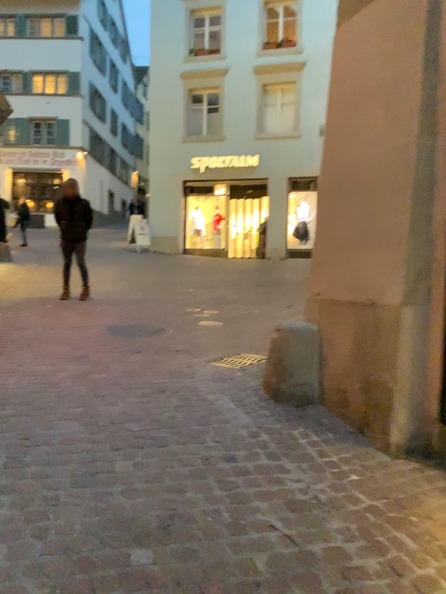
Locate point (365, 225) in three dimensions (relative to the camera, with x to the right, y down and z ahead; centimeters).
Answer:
(86, -39, 296)

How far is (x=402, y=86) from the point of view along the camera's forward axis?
2.74 meters

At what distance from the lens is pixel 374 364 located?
9.28 ft

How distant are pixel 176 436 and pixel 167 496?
1.93 feet

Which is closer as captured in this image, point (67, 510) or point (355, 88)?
point (67, 510)

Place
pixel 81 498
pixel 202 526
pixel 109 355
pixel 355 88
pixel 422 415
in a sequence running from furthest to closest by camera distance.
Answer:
pixel 109 355 → pixel 355 88 → pixel 422 415 → pixel 81 498 → pixel 202 526

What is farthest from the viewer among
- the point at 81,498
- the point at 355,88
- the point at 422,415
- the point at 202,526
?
the point at 355,88

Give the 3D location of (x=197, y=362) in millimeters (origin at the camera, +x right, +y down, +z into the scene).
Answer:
(-204, 592, 4074)

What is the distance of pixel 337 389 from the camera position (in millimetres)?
3121

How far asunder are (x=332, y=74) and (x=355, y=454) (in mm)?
2433

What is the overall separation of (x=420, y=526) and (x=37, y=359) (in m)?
3.06

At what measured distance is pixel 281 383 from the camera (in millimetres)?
3271

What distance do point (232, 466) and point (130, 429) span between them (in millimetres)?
648

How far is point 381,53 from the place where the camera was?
115 inches

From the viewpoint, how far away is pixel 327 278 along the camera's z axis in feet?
10.6

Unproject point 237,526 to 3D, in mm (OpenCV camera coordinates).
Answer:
(58, 931, 1938)

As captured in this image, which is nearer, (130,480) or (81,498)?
(81,498)

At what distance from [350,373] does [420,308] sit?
62 centimetres

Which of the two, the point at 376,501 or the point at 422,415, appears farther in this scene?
the point at 422,415

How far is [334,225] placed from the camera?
10.5ft

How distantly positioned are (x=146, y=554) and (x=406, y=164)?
7.45ft

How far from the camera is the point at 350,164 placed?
3.10 metres

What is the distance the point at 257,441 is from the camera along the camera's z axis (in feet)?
8.82
